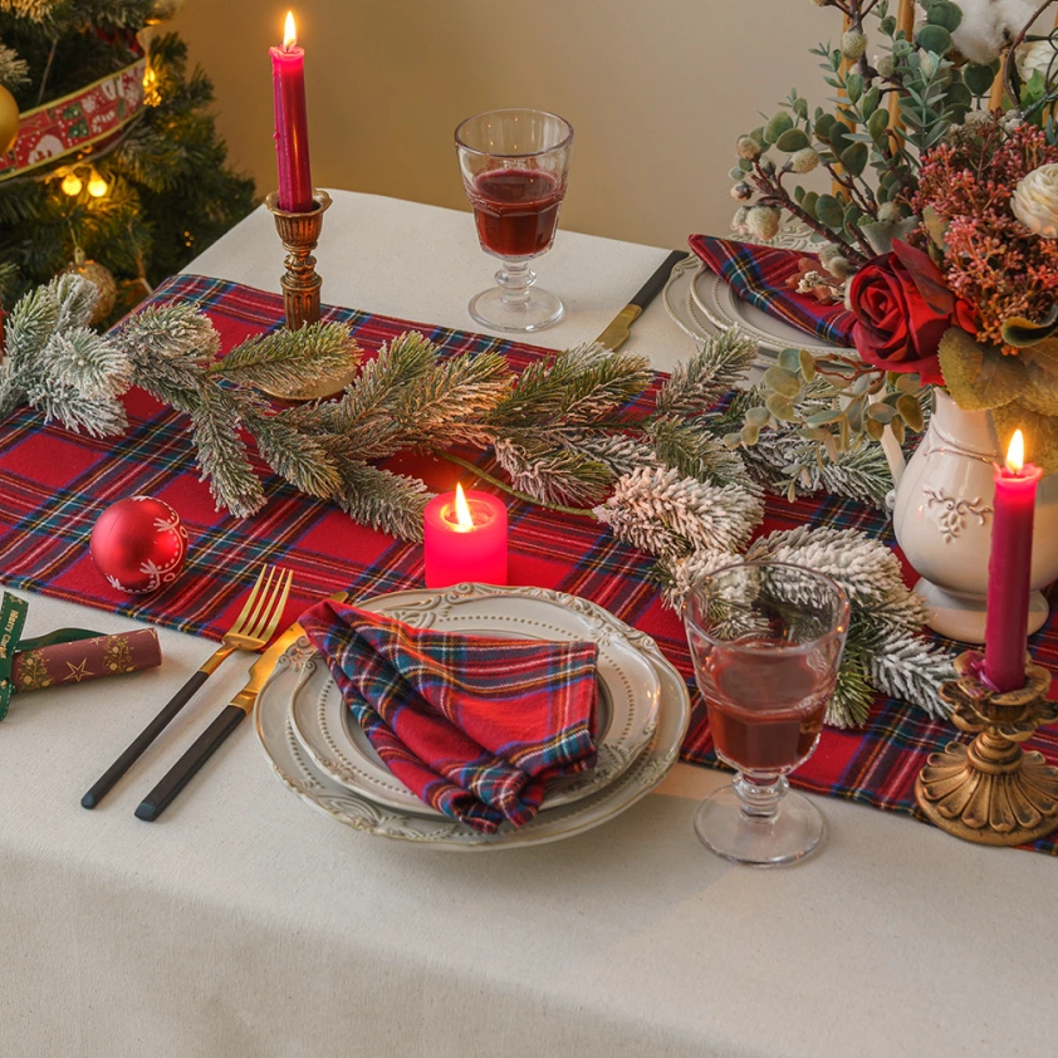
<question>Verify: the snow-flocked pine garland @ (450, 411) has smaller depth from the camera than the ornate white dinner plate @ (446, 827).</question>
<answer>No</answer>
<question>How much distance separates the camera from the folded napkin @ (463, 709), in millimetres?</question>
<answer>1379 mm</answer>
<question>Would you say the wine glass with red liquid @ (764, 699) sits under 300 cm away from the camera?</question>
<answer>Yes</answer>
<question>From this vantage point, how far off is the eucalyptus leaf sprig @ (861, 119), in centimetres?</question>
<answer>139.7 cm</answer>
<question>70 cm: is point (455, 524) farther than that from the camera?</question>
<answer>Yes</answer>
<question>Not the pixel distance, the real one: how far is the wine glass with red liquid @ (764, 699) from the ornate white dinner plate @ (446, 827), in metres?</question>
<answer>0.201 m</answer>
